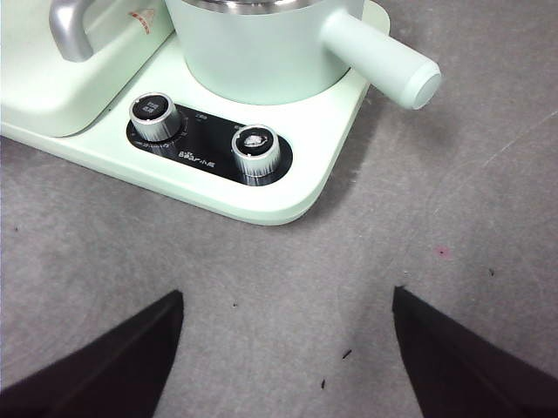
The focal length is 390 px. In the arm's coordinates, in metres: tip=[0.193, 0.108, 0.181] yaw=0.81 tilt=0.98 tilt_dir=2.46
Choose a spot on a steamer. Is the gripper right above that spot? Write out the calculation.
Steamer: pixel (262, 52)
Going straight down, the gripper lands at: (313, 396)
Gap right in the picture: about -0.022 m
Gap up in the picture: about 0.200 m
Picture right, in the arm's axes = (cos(yaw), sin(yaw)) = (cos(0.81), sin(0.81)) = (0.689, 0.724)
Picture up, in the arm's axes = (-sin(yaw), cos(yaw)) = (-0.724, 0.689)
Move = gap right * picture right + gap up * picture up = -0.022 * (0.689, 0.724) + 0.200 * (-0.724, 0.689) = (-0.160, 0.122) m
Goal = tip + move = (0.193, 0.108) + (-0.160, 0.122) = (0.033, 0.230) m
Length of the move = sqrt((-0.160)^2 + 0.122^2) = 0.201 m
Lined up (within 0.02 m)? 0.201 >= 0.02, so no
